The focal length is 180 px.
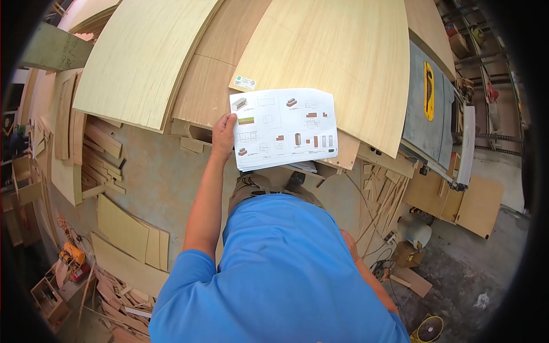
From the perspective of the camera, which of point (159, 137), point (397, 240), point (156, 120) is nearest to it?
point (156, 120)

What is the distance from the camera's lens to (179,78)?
42.4cm

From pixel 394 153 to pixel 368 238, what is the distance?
147.0 centimetres

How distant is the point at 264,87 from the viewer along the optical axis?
46.3cm

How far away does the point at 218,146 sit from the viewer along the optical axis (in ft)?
1.431

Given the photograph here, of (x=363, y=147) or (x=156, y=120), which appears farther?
(x=363, y=147)

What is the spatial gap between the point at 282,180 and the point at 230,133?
0.991 metres

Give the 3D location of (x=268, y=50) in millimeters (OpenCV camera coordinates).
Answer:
(5, -360, 444)

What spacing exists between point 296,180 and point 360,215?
0.804 meters

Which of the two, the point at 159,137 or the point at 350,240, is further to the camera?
the point at 159,137

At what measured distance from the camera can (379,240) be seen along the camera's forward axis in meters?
1.597

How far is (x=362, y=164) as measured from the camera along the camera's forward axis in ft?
4.612

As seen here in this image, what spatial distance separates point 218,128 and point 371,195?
1.594m

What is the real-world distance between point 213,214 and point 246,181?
240mm

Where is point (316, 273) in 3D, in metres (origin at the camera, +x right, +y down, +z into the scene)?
(0.078, 0.164, 0.233)

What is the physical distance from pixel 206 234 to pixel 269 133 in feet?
1.030

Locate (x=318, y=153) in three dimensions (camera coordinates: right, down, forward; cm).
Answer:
(15.7, -4.7, 51.4)

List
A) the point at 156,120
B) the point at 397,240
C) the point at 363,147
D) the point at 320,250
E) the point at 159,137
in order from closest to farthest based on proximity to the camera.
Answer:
the point at 320,250 < the point at 156,120 < the point at 363,147 < the point at 159,137 < the point at 397,240

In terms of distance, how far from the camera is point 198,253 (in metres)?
0.304

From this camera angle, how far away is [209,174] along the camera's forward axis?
1.410 ft

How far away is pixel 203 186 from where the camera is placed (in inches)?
16.70

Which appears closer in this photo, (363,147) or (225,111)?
(225,111)

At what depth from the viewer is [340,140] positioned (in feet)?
1.689
